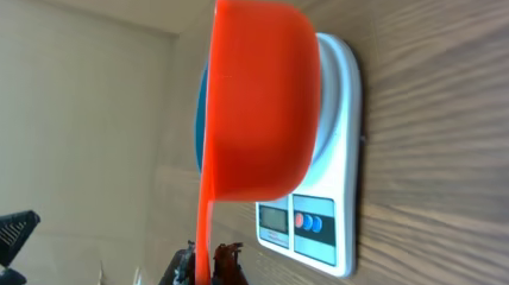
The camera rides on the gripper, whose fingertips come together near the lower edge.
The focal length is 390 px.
In the eye-in-hand camera, how far vertically is the scoop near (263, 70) from the gripper's approach line? [centimeters] Roughly is fine.
=> 4 centimeters up
How far across, left or right, is the white scale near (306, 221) from the jaws? [centimeters] Roughly is fine.
=> 8 centimeters right
Operator question: is the scoop to the gripper's left in this view?
=> no
Tell me how much farther the gripper must advance to line up with the white scale. [centimeters] Roughly is fine.
=> 21 centimeters
